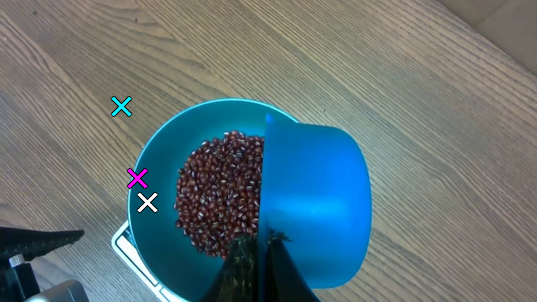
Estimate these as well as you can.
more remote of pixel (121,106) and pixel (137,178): pixel (121,106)
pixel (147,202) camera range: 24 cm
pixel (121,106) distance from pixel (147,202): 15 cm
